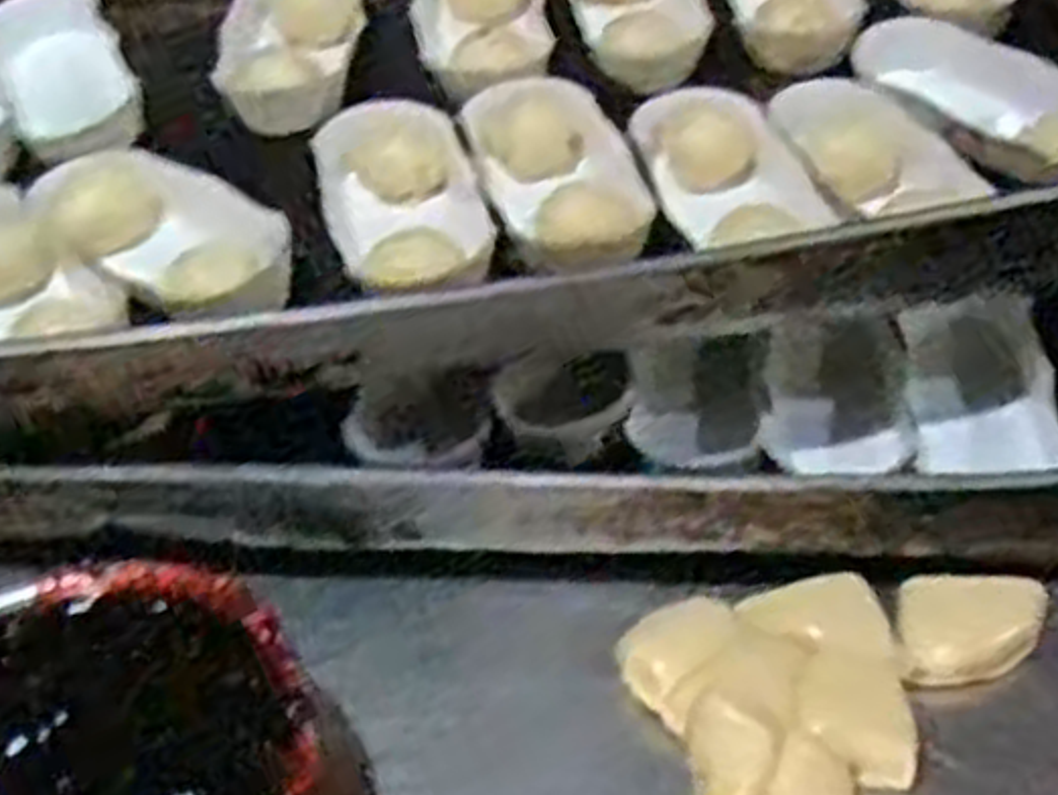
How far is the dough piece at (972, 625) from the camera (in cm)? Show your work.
Edge pixels: (895, 625), (1045, 625)
Physical size ~ 6.1 cm
Size in pixels = 1045 - 895 = 150 px
Focal length ~ 1440 px
Distance = focal length * physical size / size in pixels = 1440 * 6.1 / 150 = 58.6 cm
